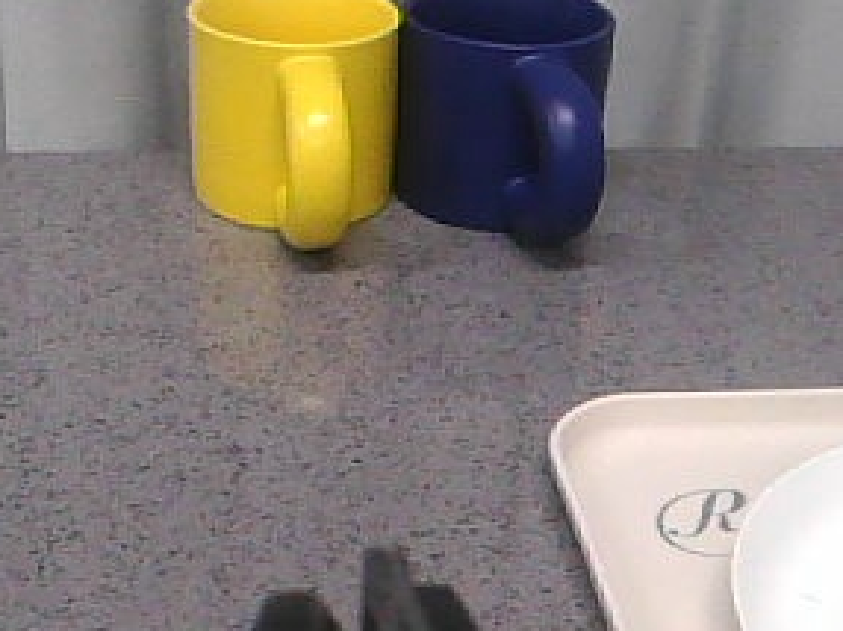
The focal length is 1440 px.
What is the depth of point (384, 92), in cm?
59.1
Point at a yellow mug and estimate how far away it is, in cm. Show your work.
Location: (287, 54)
Endpoints: (190, 114), (393, 114)
Size in pixels = 393 - 190 = 203 px
Actual size ~ 8.5 cm
Distance from the camera = focal length * actual size / size in pixels = 1440 * 8.5 / 203 = 60.3 cm
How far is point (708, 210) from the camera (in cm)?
63.0
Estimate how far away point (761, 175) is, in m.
0.664
